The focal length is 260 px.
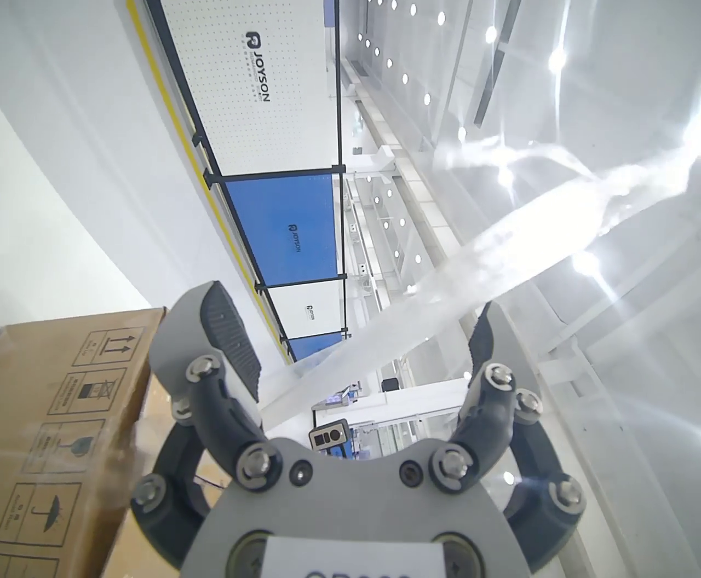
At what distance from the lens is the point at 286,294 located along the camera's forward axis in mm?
3527

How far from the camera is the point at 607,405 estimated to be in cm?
394.9

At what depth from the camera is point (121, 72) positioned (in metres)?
1.197

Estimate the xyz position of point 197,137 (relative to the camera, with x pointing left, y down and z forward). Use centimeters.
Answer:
(121.8, -116.6, 193.8)

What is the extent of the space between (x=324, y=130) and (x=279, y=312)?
2538mm

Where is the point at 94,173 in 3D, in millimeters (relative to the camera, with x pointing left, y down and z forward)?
(1109, -491, 1028)

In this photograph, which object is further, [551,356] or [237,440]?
[551,356]

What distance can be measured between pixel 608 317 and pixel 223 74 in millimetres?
5627

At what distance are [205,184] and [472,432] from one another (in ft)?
8.418

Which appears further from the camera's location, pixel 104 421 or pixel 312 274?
pixel 312 274

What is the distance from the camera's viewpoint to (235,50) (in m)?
1.580

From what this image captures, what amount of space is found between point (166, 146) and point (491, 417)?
2.175 meters

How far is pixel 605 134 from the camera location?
322.5 cm

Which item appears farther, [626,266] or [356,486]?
[626,266]

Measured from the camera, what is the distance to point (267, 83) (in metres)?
1.747

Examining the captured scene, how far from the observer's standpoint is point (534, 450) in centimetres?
7.1

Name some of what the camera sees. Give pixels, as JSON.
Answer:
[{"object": "tape", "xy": [493, 258]}]

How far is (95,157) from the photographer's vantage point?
3.404ft
